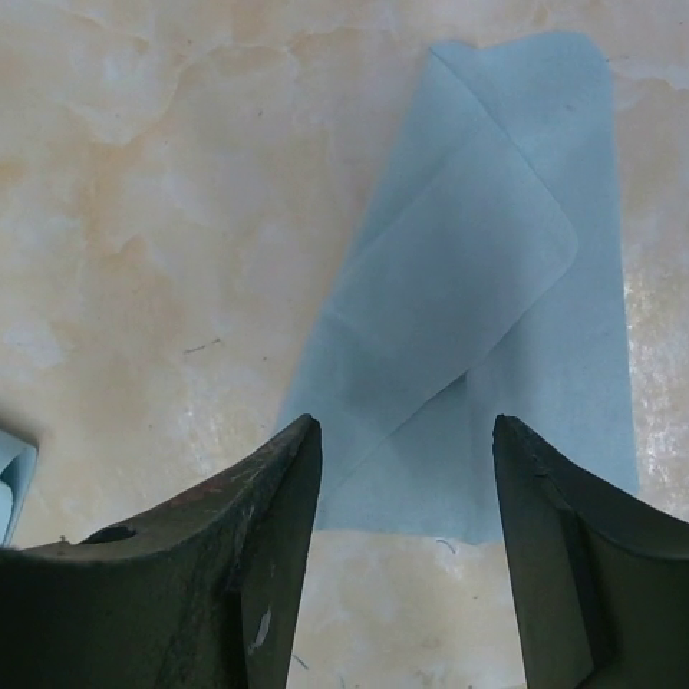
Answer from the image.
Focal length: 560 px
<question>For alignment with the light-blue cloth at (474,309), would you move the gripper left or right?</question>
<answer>right</answer>
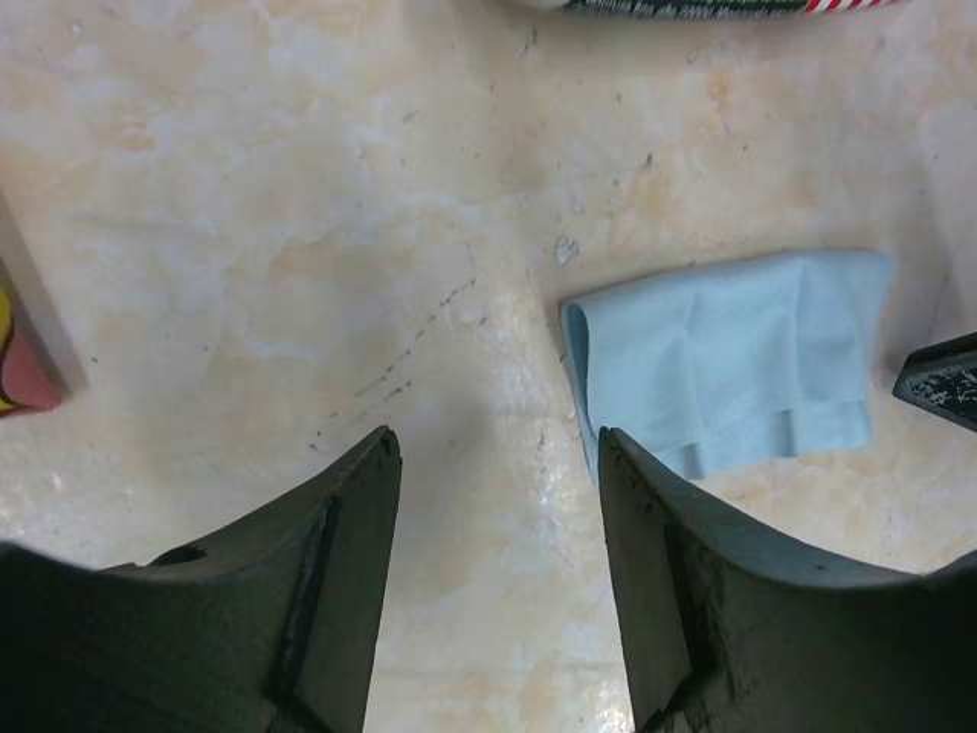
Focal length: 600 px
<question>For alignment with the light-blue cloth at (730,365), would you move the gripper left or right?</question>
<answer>right</answer>
